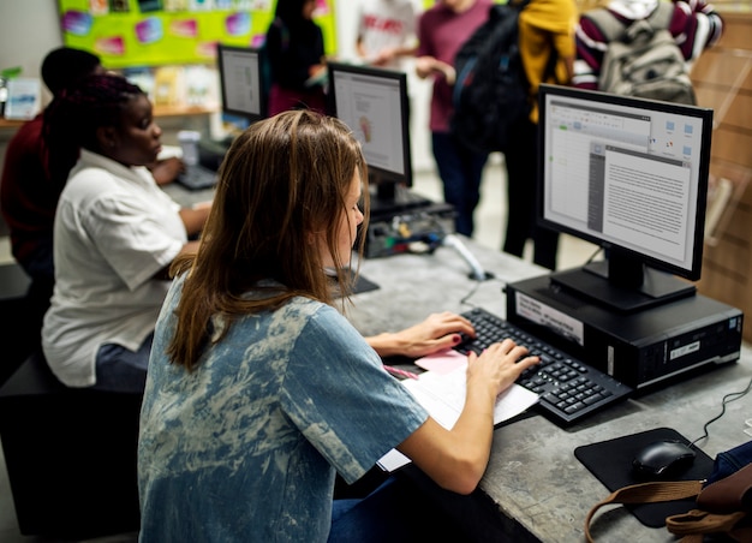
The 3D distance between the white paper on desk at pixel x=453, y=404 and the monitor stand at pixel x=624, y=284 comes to 0.44 m.
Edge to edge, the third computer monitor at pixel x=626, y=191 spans 0.38 m.
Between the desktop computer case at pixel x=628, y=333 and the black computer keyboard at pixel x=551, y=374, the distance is 0.14 m.
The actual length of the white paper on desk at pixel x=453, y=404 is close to 0.29 m.
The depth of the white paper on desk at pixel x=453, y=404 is 1.90 m.
